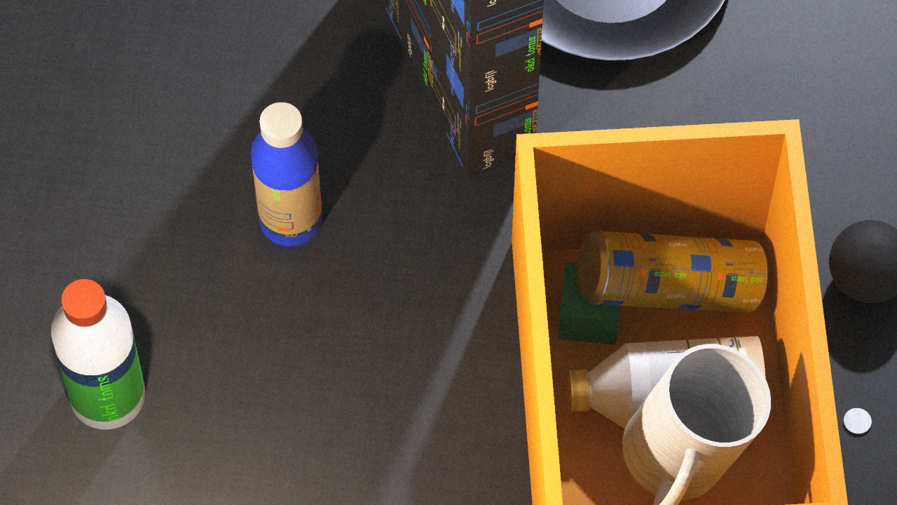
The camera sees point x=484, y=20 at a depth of 211 centimeters.
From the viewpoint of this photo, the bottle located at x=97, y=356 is 212 centimeters away.
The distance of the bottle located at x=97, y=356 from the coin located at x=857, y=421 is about 56 centimeters.
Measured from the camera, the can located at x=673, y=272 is 219 centimeters away.
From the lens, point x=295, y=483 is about 221 centimeters away.
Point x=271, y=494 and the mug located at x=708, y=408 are 32 centimeters apart.
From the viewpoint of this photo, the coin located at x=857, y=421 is 222 centimeters away.
